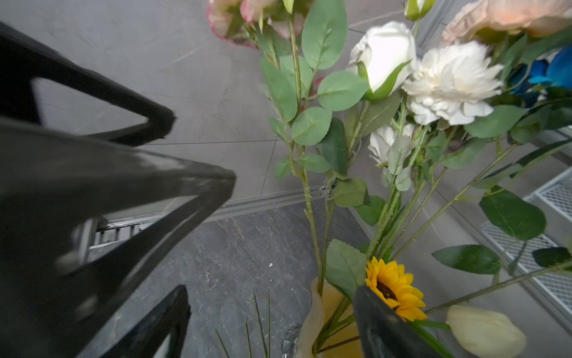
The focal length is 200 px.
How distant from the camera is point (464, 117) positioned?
176mm

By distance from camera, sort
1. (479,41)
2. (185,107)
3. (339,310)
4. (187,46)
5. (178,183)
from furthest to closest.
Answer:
(185,107)
(187,46)
(339,310)
(479,41)
(178,183)

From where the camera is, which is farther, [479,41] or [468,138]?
[468,138]

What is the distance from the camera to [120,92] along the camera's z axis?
104 mm

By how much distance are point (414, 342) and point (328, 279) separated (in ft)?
0.657

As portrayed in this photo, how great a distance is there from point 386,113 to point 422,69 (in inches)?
1.86

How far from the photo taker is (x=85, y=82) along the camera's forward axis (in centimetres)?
9.4

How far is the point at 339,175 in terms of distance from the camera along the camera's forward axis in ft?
0.628

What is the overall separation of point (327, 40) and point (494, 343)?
0.841ft

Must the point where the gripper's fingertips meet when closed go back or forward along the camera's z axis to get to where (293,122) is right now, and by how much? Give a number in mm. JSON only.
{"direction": "forward", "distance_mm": 85}

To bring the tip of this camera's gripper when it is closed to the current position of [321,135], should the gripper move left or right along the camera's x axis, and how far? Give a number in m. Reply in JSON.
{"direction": "right", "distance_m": 0.038}

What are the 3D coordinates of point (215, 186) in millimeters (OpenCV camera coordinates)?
(-27, 3, 89)

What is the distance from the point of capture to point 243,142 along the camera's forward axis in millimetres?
503

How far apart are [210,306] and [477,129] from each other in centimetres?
48.7

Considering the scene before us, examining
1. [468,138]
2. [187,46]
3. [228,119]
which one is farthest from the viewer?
[228,119]

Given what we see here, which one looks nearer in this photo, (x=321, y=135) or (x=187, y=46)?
(x=321, y=135)

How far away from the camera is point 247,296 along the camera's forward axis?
1.434 ft

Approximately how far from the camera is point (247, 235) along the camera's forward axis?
20.85 inches

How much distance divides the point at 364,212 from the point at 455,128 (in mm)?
118

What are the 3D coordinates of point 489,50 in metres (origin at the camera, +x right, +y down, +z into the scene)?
(0.189, -0.106, 0.176)

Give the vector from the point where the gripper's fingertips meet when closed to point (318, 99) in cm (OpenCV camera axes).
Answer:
(3.7, -11.5, 7.8)

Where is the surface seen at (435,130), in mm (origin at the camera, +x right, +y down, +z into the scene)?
(158, -45, 197)

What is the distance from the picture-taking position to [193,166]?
0.079m

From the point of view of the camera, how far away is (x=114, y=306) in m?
0.068

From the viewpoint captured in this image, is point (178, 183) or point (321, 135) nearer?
point (178, 183)

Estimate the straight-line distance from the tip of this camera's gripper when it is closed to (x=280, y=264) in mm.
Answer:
430

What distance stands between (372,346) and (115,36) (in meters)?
0.426
